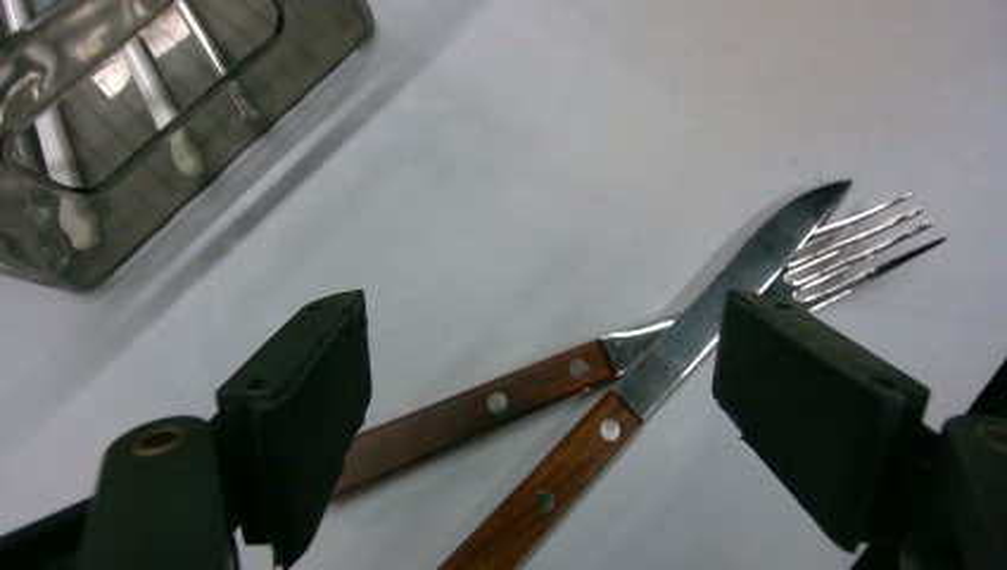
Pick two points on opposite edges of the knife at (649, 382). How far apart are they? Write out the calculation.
True size ≈ 1.3 cm
Opposite edges: (633, 368), (665, 397)
Size in the image = √((665 - 633)² + (397 - 368)²) = 43 px
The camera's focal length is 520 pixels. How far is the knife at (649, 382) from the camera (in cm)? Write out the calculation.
Distance = focal length · true size / size in the image = 520 · 1.3 / 43 = 15.7 cm
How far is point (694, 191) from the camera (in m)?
0.180
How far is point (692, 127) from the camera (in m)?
0.186
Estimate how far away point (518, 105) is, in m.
0.191
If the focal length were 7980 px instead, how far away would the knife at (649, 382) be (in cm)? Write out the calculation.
Distance = focal length · true size / size in the image = 7980 · 1.3 / 43 = 241.3 cm
